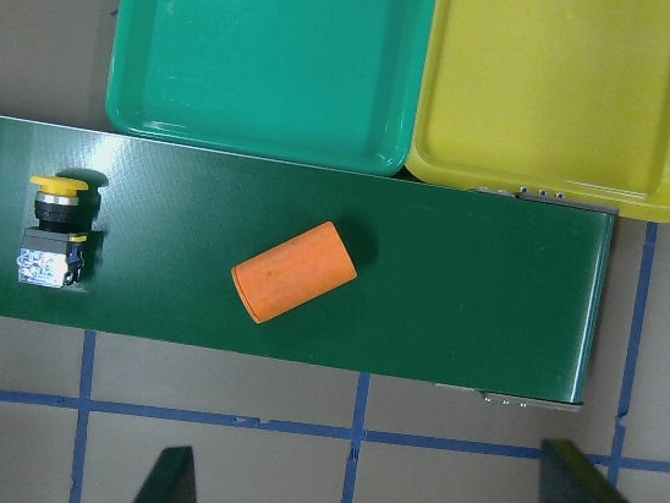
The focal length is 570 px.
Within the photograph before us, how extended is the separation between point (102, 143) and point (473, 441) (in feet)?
1.319

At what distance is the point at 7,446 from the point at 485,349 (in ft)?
1.390

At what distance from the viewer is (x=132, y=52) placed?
1.529 ft

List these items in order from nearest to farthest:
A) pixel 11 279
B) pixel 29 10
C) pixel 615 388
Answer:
pixel 11 279
pixel 29 10
pixel 615 388

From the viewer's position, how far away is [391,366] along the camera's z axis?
436mm

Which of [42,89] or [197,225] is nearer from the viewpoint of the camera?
[197,225]

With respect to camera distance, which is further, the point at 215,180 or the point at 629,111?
the point at 629,111

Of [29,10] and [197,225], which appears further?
[29,10]

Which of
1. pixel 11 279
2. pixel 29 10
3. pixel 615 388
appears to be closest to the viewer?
pixel 11 279

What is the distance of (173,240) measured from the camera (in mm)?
426

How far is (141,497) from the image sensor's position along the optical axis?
0.391 ft

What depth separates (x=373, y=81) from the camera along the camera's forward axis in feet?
1.596

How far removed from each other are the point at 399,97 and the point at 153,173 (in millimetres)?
209

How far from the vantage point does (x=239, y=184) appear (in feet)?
1.396

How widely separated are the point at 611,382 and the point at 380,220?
10.69 inches

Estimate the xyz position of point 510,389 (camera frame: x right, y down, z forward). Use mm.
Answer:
(135, 106, 441)

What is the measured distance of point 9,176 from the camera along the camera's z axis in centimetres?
41.8

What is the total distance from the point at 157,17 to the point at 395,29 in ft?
0.662

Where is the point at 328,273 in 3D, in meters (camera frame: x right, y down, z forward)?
(-0.005, 0.015, 0.397)

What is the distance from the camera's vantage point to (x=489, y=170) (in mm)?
490

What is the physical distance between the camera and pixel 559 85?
19.53 inches

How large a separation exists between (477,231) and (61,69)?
370 mm

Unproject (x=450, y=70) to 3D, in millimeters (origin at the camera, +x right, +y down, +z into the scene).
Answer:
(99, -156, 491)
